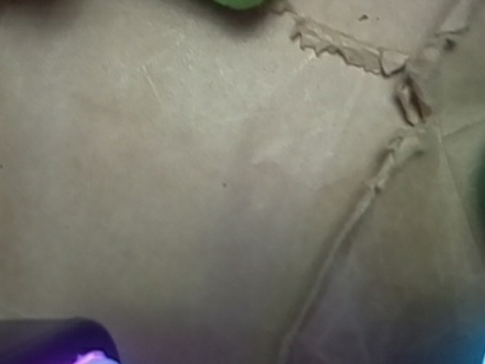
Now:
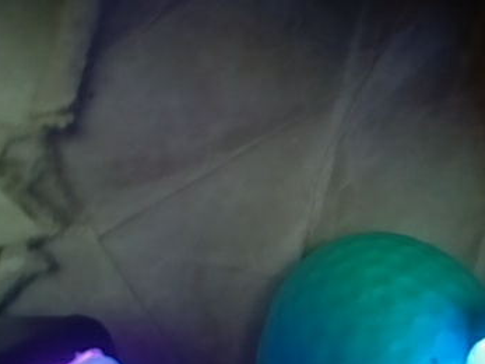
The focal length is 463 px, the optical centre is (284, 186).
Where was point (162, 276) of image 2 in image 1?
[478, 174]
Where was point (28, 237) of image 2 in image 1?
[397, 130]
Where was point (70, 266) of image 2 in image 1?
[420, 155]
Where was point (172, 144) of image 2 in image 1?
out of view
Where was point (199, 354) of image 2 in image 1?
out of view
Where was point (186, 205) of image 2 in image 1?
out of view
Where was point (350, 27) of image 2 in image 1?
out of view
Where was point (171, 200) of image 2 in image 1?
out of view
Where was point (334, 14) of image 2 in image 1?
out of view
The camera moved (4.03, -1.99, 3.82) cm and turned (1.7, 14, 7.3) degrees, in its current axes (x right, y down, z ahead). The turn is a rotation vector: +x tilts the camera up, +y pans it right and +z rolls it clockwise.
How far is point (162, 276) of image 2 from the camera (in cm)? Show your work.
Match in image 1: (478, 174)
Lens distortion: small
With the camera's turn undone = (478, 174) rotated by (-1.7, -14, -7.3) degrees = (353, 172)
Disparity in x = 353 - 162 = 191 px
Pixels from centre = 353 - 284 = 69 px
Depth = (focal length · move right - pixels from centre · move ahead) / disparity = (463 · 4.03 - 69 · 3.82) / 191 = (1865.89 - 263.58) / 191 = 1602.31 / 191 = 8.4 cm
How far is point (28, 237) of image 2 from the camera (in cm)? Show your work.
Match in image 1: (397, 130)
Lens distortion: too large to triangulate
Depth by eye ≈ 7.5 cm
